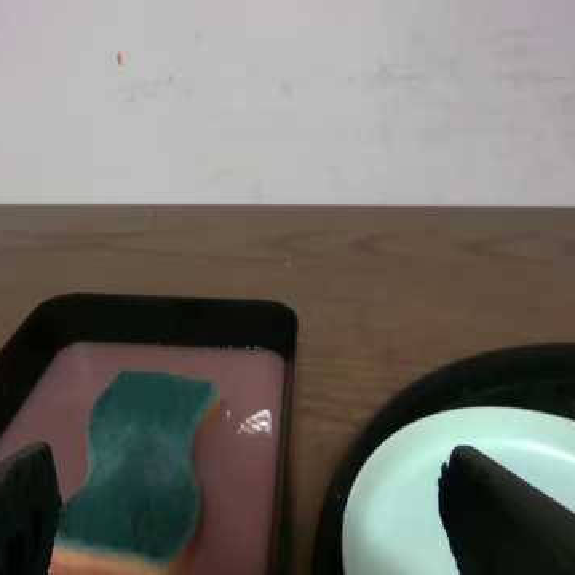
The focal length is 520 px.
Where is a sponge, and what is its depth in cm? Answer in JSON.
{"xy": [130, 513], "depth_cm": 23.7}
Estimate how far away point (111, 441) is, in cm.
27.8
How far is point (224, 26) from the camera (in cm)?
51.0
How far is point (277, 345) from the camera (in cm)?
37.1
